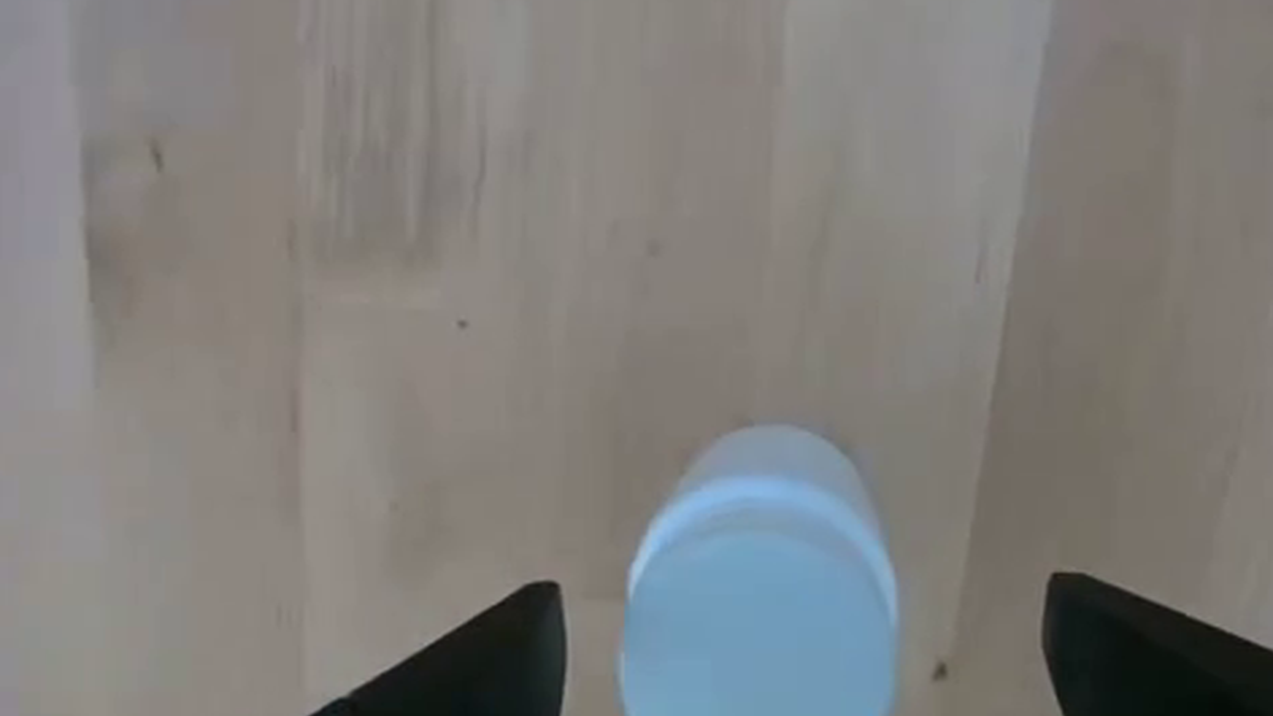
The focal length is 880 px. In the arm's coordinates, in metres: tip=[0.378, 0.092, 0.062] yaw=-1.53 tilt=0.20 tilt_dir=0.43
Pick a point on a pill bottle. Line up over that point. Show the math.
Pill bottle: at (760, 606)
Going straight down, the gripper lands at: (798, 601)
Gap right in the image ≈ -0.005 m
Gap up in the image ≈ -0.001 m
Image right, in the arm's axes = (cos(yaw), sin(yaw)) = (cos(-1.53), sin(-1.53)) = (0.041, -0.999)
Image up, in the arm's axes = (-sin(yaw), cos(yaw)) = (0.999, 0.041)
Move = gap right × image right + gap up × image up = -0.005 × (0.041, -0.999) + (-0.001) × (0.999, 0.041) = (-0.001, 0.005) m
Goal = tip + move = (0.378, 0.092) + (-0.001, 0.005) = (0.377, 0.097) m
Length of the move = √((-0.001)² + 0.005²) = 0.005 m
Lined up before moving (within 0.02 m)? 0.005 < 0.02, so yes
